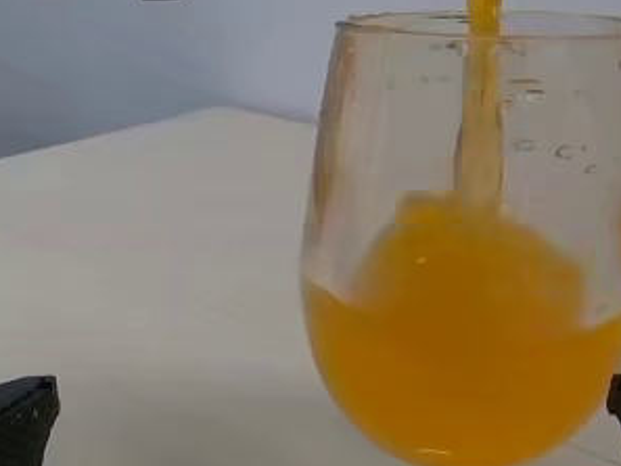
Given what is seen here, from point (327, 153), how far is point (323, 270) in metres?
0.024

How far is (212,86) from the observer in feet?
2.916

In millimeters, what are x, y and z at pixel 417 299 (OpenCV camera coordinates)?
(20, 13, 155)

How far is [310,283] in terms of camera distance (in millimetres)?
176

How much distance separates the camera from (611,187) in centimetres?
15.2

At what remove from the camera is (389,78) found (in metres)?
0.151

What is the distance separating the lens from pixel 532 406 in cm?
15.9

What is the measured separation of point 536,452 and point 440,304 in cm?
4.1

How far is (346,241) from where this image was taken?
0.540 ft

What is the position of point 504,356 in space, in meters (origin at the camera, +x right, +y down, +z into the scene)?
(0.036, 0.023, 0.154)

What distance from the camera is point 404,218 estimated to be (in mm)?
155

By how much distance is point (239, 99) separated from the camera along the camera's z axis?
873mm
